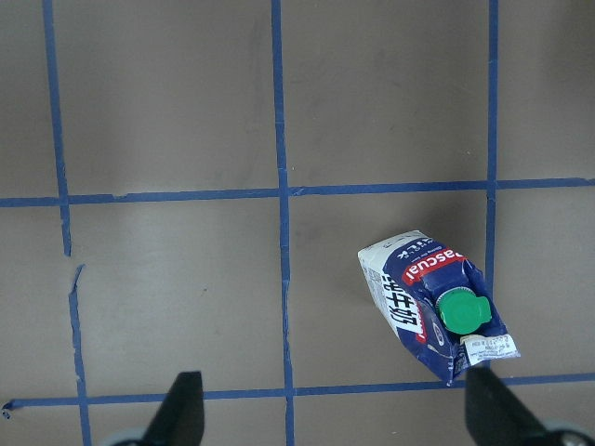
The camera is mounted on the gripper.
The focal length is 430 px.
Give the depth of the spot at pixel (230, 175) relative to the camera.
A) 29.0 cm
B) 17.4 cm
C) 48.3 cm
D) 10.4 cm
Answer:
C) 48.3 cm
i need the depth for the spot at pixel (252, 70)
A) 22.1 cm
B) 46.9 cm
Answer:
B) 46.9 cm
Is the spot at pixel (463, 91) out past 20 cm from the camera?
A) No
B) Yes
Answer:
B) Yes
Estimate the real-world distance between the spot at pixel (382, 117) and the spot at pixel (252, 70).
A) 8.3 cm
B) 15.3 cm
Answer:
B) 15.3 cm
